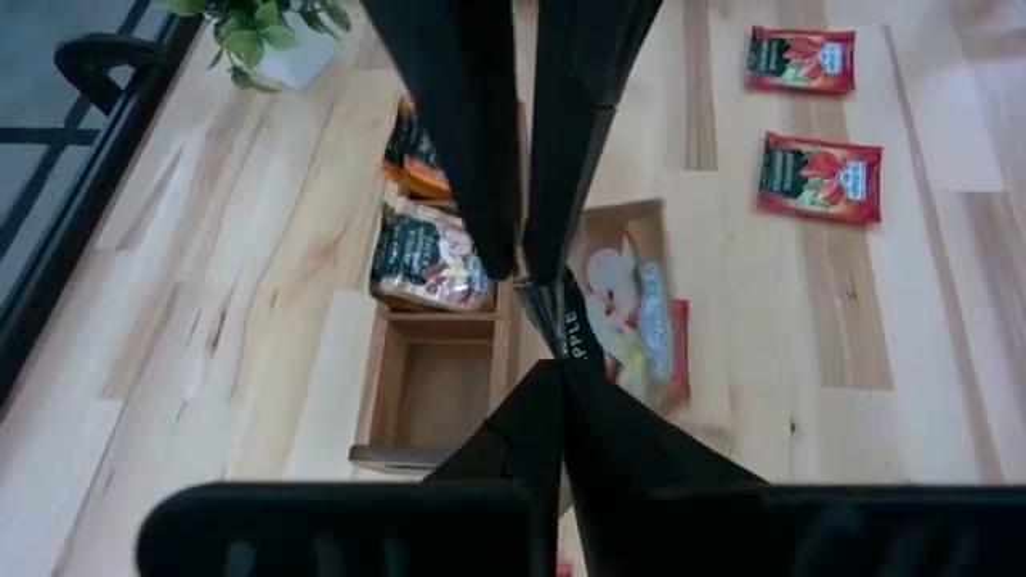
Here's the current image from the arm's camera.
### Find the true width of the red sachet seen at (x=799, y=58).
74 mm

